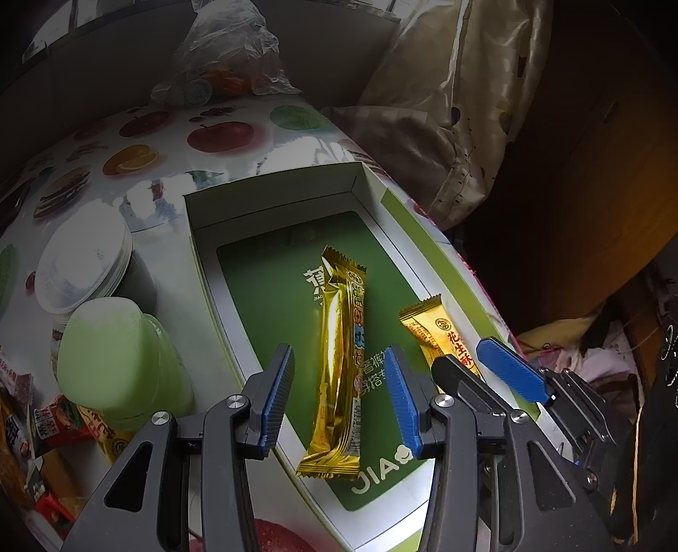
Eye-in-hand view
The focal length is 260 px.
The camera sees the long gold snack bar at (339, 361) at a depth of 5.0 inches.
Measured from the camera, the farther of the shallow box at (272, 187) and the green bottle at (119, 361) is the shallow box.
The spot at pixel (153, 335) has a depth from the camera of 3.3 inches.
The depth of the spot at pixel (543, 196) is 21.9 inches.
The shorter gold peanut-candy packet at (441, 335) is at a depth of 6.0 inches.
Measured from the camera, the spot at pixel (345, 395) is 4.7 inches away.
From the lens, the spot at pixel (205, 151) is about 9.0 inches away.
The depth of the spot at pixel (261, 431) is 2.7 inches.
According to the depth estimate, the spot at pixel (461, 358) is 5.7 inches from the camera.
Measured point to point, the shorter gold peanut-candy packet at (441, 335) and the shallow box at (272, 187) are 6.1 inches apart.
